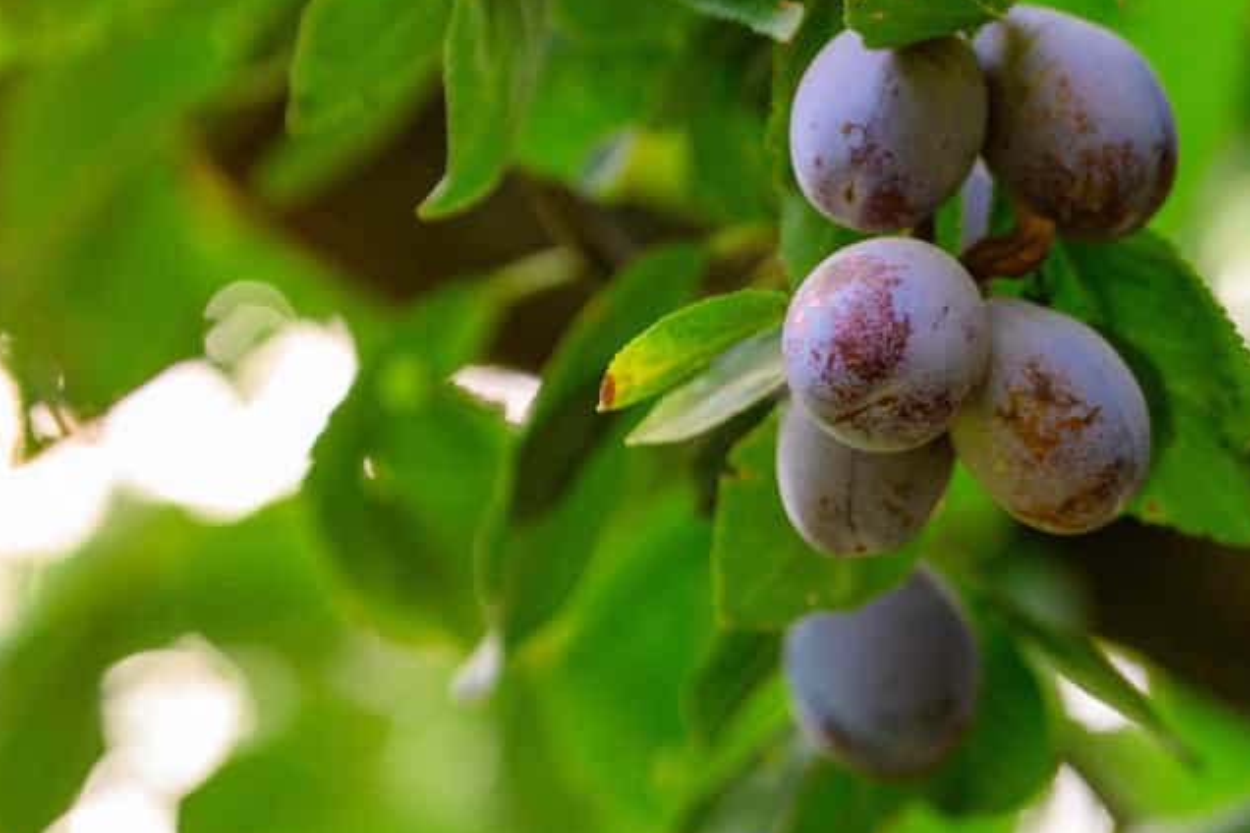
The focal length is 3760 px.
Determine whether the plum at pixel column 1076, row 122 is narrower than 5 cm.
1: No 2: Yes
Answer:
2
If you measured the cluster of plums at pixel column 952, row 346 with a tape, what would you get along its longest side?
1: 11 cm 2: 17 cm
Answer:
1
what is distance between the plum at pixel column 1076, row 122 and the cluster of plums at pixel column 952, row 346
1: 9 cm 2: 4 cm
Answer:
2
